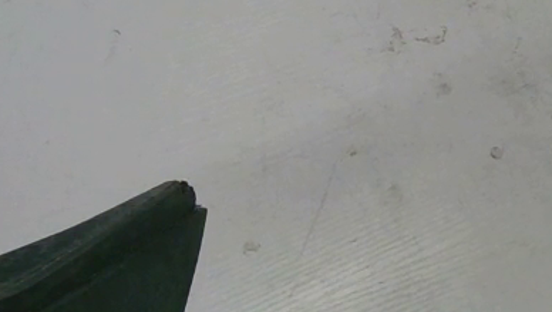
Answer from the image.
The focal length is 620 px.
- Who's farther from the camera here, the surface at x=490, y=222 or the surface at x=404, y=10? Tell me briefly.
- The surface at x=404, y=10, by depth.
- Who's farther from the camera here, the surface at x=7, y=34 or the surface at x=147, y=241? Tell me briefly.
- The surface at x=7, y=34, by depth.
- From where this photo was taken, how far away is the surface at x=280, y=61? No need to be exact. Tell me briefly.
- 355 millimetres or so.
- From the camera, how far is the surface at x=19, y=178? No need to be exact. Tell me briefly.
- 361 millimetres from the camera.
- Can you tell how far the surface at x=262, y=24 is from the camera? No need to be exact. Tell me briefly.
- About 365 millimetres from the camera.
